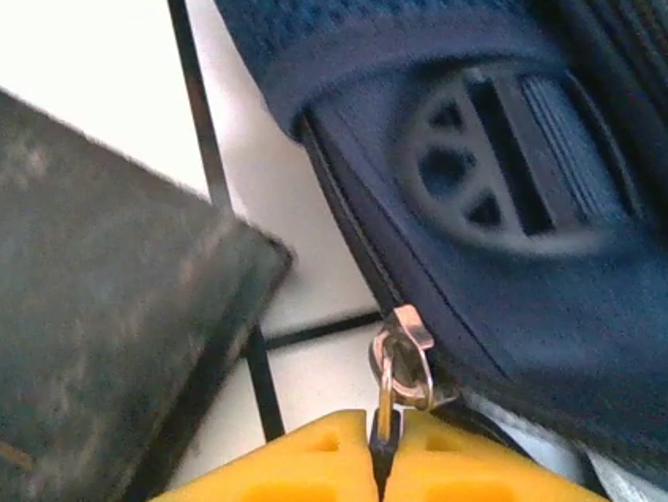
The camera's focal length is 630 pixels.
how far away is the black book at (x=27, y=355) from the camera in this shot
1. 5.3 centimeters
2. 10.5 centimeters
2.

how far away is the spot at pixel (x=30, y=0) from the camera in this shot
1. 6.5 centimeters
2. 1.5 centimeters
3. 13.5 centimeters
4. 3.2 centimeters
3.

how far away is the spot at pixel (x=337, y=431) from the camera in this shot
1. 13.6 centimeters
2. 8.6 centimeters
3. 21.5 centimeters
2.

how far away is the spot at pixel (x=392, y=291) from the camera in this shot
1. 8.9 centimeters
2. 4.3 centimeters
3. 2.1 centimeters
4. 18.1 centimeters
1.

